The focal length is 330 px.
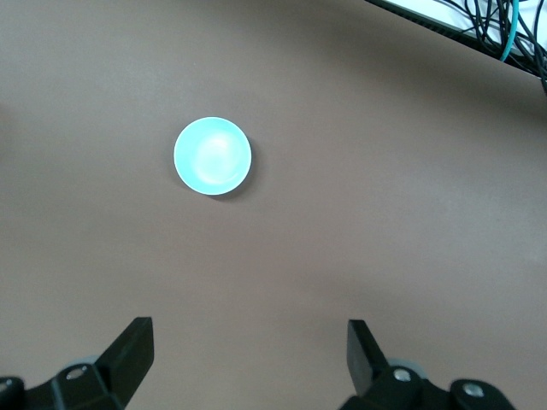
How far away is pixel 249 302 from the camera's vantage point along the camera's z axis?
0.57 m

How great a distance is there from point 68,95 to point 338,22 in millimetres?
463

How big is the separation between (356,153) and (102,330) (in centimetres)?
53.8

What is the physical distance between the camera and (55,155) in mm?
552

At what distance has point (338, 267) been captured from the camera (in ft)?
1.87

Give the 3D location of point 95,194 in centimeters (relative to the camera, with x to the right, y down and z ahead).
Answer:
(-30.6, -2.0, 55.8)

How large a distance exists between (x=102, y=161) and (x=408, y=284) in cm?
56.6

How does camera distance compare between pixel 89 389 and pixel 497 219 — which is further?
pixel 497 219

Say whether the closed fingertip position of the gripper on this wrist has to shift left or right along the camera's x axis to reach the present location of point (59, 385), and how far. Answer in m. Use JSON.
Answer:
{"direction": "left", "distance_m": 0.055}

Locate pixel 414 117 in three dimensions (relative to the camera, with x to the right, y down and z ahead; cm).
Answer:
(23.4, -15.0, 55.3)

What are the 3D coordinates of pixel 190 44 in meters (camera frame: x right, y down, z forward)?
(-0.141, -0.266, 0.541)

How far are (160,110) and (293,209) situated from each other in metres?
0.28

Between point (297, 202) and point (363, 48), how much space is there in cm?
27.7

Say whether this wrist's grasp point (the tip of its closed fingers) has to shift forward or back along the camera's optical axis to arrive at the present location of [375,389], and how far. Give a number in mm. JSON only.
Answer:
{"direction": "back", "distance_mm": 64}

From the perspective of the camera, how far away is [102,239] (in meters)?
0.56

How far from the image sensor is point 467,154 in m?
0.56

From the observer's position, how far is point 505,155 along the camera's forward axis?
1.837ft

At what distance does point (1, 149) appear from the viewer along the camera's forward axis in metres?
0.55

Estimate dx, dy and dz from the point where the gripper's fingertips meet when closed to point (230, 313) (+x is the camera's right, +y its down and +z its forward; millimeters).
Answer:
(-68, 128, 412)

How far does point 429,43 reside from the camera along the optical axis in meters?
0.54

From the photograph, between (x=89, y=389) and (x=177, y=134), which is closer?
(x=89, y=389)

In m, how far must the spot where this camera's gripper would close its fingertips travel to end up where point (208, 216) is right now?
0.41

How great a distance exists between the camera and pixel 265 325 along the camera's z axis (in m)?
0.58

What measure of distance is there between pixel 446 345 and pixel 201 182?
51.6cm
